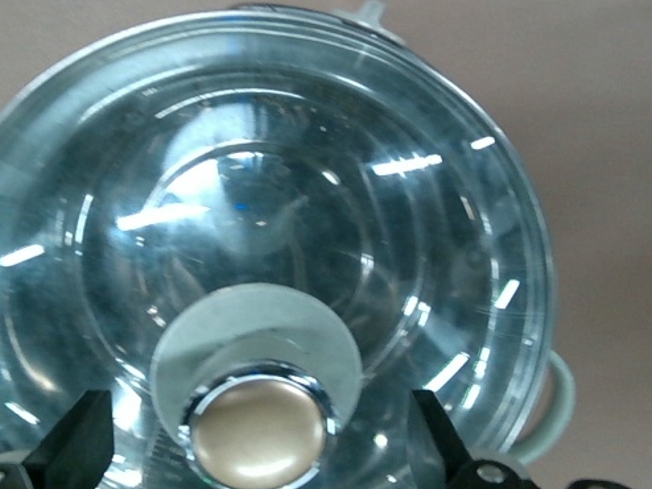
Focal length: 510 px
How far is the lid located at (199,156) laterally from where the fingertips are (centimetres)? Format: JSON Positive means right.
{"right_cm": -3.4}

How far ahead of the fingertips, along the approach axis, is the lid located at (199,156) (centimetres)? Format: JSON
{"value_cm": 8.4}

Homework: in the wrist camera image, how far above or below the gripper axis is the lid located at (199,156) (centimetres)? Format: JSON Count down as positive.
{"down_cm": -8.0}

